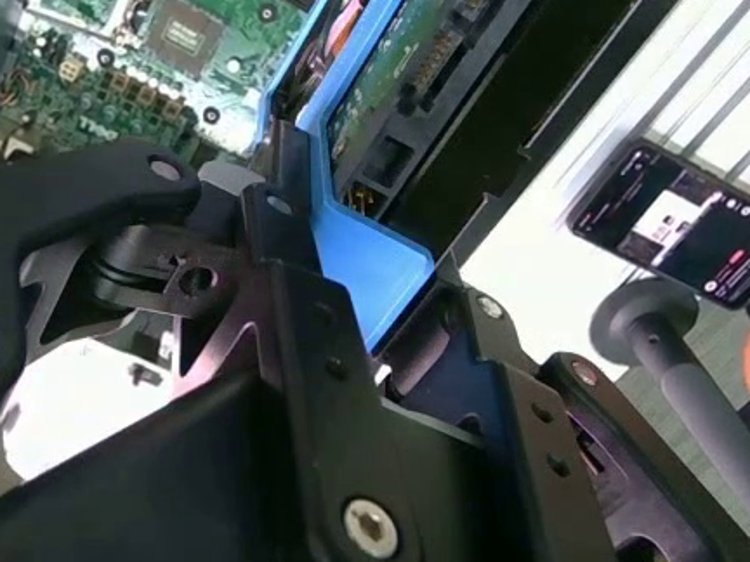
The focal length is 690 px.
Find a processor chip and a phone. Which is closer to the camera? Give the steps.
Processor chip: pixel (184, 37), depth ≈ 42.1 cm
Phone: pixel (655, 210), depth ≈ 47.6 cm
Depths: 42.1 < 47.6
Closer: processor chip
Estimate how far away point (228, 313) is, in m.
0.100
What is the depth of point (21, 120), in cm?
44.8
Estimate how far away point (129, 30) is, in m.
0.418
